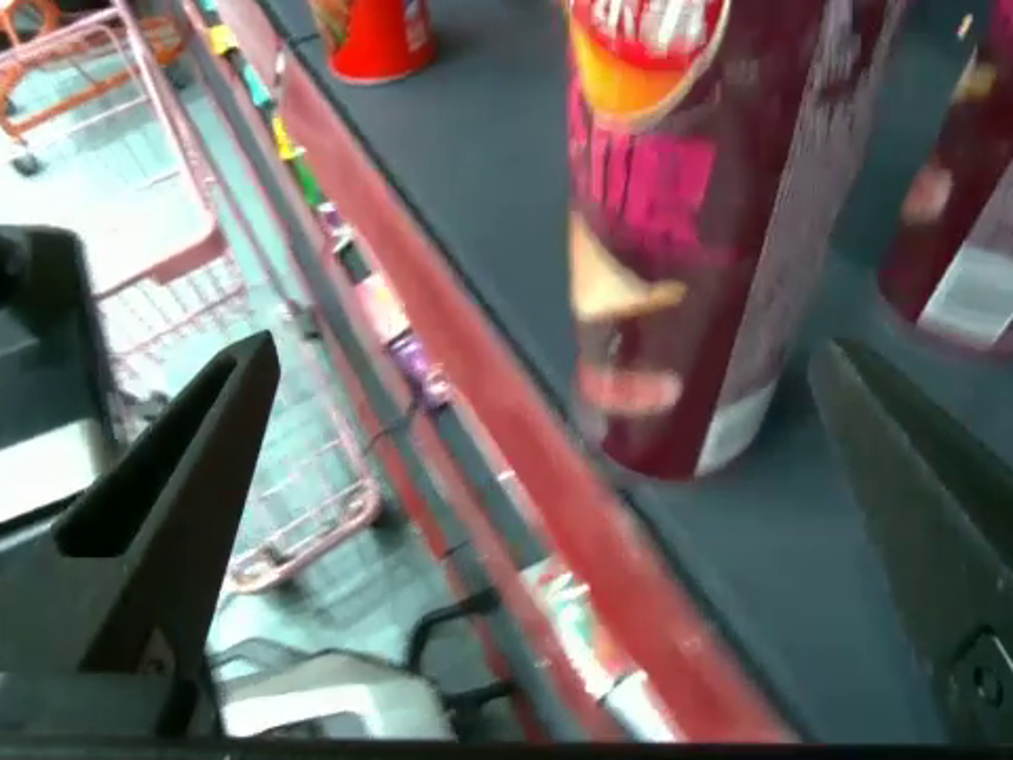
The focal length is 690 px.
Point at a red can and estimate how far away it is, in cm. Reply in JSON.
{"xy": [385, 49], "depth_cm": 40.2}
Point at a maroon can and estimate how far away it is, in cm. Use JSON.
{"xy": [722, 91], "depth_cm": 11.7}
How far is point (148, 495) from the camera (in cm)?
9.2
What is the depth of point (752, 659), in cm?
19.9
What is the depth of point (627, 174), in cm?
13.7
